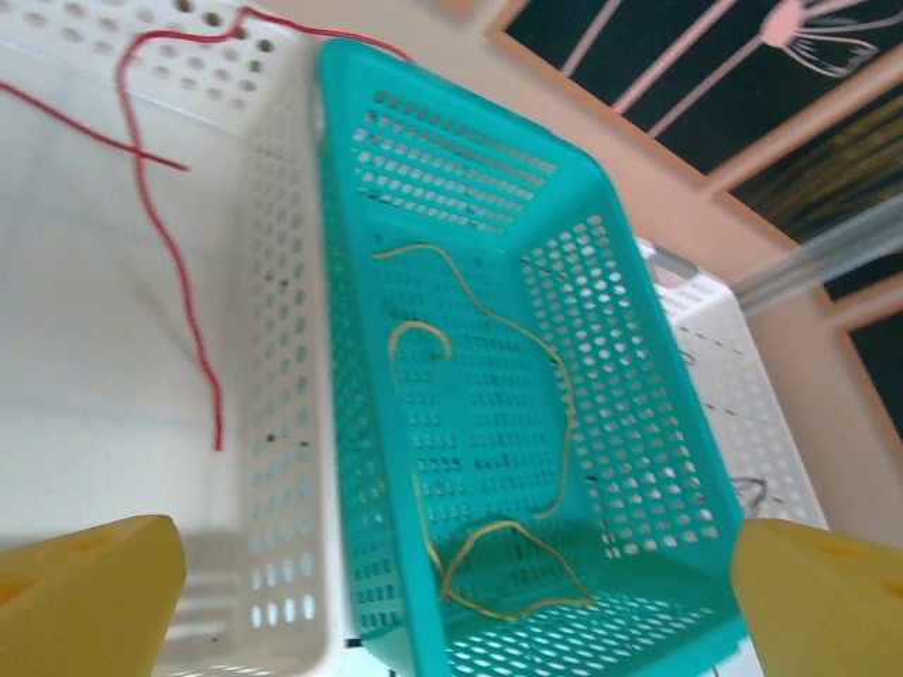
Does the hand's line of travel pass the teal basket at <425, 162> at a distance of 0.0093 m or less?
Nope

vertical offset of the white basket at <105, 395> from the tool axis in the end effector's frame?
6.1 cm down

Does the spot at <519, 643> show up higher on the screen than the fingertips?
Nope

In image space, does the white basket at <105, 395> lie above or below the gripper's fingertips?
Above

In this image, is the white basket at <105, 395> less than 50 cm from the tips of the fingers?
Yep

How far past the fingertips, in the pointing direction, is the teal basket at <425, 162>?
33.5 cm

